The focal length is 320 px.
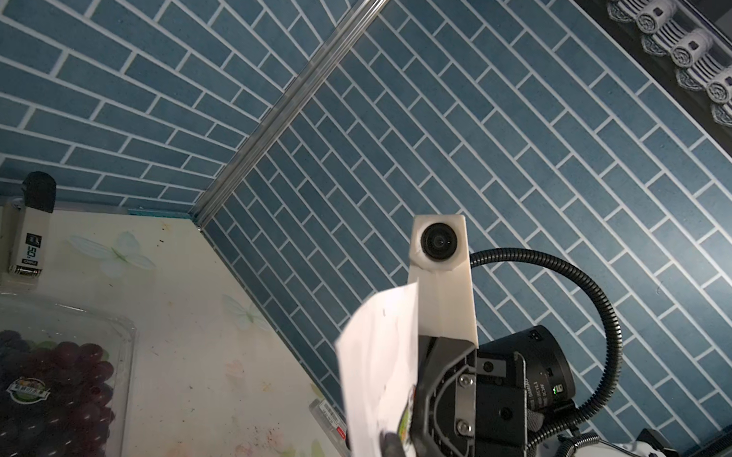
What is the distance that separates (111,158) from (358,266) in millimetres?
465

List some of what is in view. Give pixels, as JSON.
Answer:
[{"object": "white sticker sheet", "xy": [376, 360]}]

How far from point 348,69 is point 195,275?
50.9 centimetres

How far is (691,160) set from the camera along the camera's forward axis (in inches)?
21.75

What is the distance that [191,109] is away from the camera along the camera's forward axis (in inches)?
23.71

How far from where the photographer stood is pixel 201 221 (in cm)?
78.9

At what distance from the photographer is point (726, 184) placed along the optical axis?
53.7 centimetres

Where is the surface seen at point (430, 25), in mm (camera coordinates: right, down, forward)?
(134, -386, 689)

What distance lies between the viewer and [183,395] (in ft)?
1.456

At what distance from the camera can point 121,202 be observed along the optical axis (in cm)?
63.5

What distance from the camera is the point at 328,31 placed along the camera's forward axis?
0.703 m

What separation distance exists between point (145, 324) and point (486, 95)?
699 mm

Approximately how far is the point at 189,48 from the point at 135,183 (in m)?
0.257

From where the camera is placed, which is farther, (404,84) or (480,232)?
(404,84)

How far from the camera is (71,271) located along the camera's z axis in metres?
0.455

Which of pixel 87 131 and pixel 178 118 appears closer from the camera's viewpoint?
pixel 87 131

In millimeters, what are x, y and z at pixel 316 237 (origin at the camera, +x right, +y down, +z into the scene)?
(-111, 24, 738)

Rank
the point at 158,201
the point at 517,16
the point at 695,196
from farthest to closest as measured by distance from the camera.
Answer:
the point at 158,201
the point at 517,16
the point at 695,196
